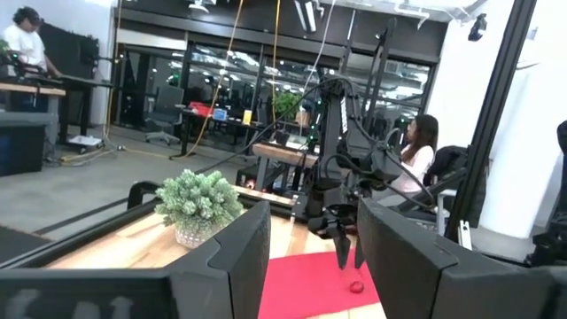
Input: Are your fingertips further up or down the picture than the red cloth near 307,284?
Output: up
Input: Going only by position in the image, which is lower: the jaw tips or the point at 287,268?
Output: the point at 287,268
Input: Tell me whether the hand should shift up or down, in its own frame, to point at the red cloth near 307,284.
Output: down
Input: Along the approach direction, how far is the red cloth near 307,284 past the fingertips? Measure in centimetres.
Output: 29.1 cm
